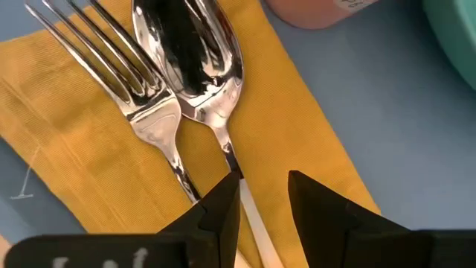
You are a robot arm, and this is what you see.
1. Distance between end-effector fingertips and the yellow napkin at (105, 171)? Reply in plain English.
0.075 m in a straight line.
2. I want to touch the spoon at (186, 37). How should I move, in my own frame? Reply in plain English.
0.034 m left, 0.060 m up and 0.017 m forward in the hand's frame.
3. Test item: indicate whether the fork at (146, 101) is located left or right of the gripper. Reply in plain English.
I'd say left.
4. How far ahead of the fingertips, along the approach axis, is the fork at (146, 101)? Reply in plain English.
Close to 0.011 m.
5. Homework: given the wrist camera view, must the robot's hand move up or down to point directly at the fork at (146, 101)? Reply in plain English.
Shift up.
